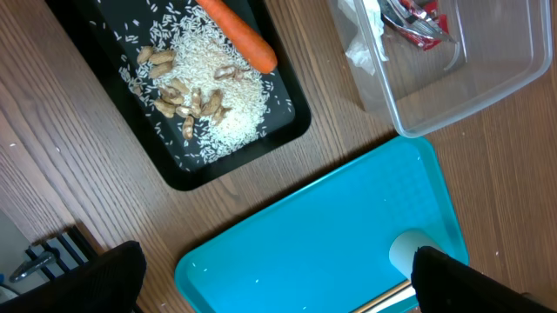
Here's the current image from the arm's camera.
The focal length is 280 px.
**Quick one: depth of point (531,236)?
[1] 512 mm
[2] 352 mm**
[1] 512 mm

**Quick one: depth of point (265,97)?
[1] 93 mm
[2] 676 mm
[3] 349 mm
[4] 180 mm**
[3] 349 mm

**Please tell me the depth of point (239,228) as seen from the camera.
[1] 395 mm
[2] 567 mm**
[1] 395 mm

